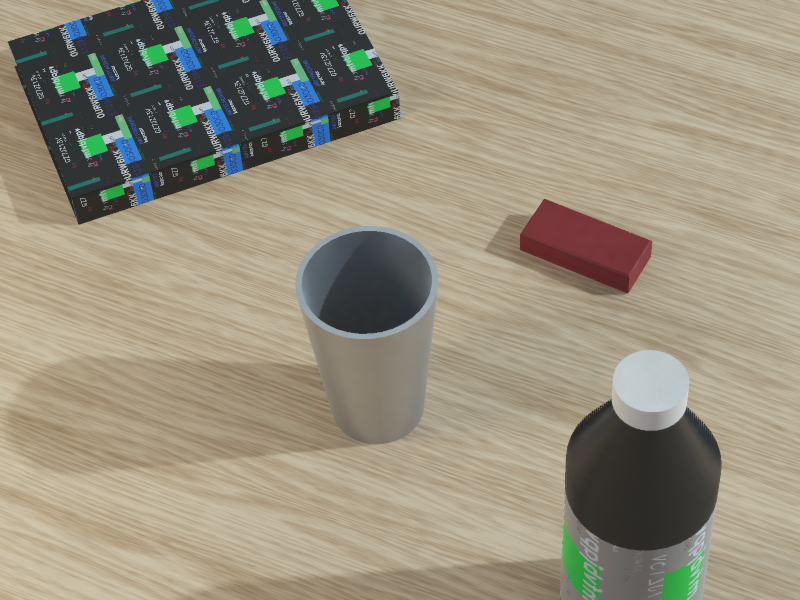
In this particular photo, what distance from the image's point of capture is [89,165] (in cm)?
111.7

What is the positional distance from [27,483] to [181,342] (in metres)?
0.111

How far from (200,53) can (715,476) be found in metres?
0.455

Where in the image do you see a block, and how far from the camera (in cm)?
(586,245), 107.6 cm

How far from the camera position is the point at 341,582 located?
97.7 cm

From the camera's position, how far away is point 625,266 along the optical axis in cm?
106.6

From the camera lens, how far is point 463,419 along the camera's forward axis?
103.1cm

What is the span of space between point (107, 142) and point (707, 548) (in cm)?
42.7

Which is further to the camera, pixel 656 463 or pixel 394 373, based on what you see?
pixel 394 373

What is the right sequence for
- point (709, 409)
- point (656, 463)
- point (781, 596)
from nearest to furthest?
point (656, 463) < point (781, 596) < point (709, 409)

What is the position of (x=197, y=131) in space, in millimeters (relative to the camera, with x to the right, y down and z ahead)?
(-112, -93, 1129)

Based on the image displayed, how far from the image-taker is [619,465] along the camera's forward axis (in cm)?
82.8

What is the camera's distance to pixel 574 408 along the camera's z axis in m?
1.032

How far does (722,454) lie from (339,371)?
197 mm

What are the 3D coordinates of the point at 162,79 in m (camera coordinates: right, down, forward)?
(-0.134, -0.124, 1.154)

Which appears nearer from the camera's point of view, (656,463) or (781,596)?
(656,463)

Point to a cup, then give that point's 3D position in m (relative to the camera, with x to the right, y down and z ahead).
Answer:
(369, 301), at (-0.015, 0.001, 1.011)

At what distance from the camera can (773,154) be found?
112.9 centimetres

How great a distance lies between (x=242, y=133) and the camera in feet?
3.695
